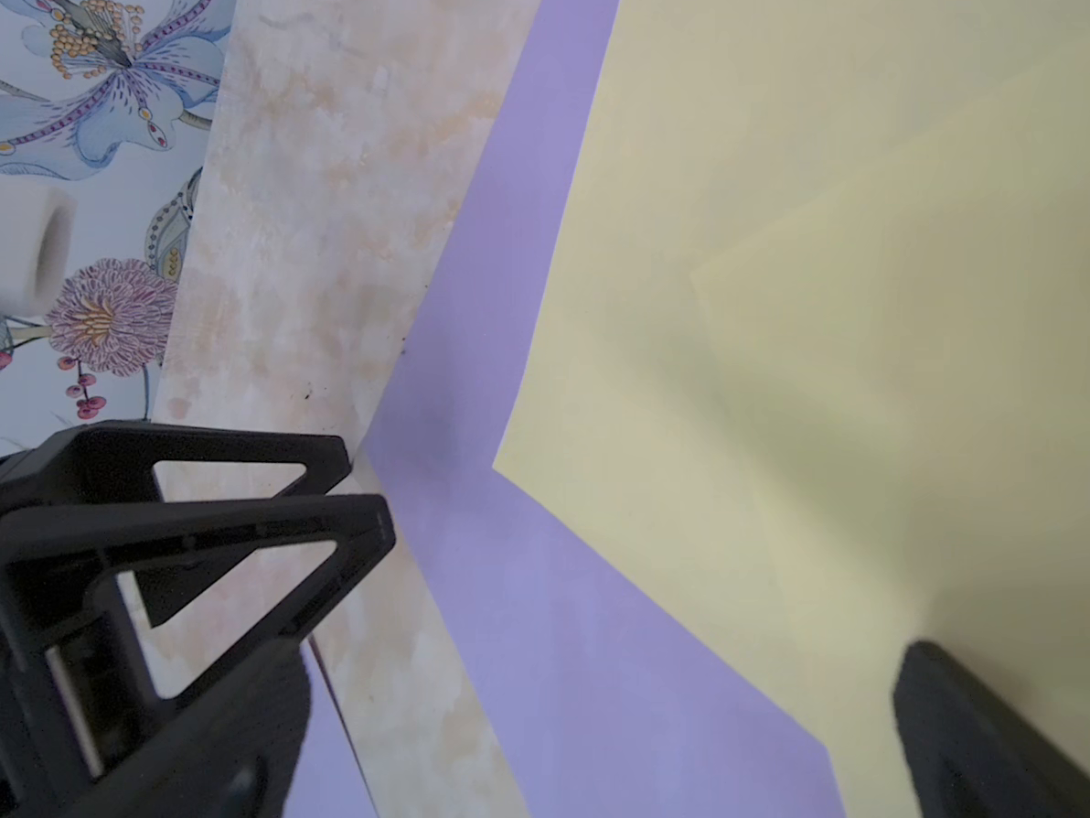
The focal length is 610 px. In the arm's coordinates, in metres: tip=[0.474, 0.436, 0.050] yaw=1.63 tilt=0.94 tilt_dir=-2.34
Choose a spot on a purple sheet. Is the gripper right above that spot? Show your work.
Purple sheet: at (679, 786)
Going straight down, the gripper lands at: (726, 641)
Error right in the picture: about -0.012 m
Error up in the picture: about -0.028 m
Picture right, in the arm's axes = (cos(yaw), sin(yaw)) = (cos(1.63), sin(1.63)) = (-0.059, 0.998)
Picture up, in the arm's axes = (-sin(yaw), cos(yaw)) = (-0.998, -0.059)
Move = error right * picture right + error up * picture up = -0.012 * (-0.059, 0.998) + (-0.028) * (-0.998, -0.059) = (0.029, -0.010) m
New position = tip + move = (0.474, 0.436) + (0.029, -0.010) = (0.503, 0.426) m
Distance to move = sqrt(0.029^2 + (-0.010)^2) = 0.031 m
Lined up (within 0.02 m)? 0.031 >= 0.02, so no
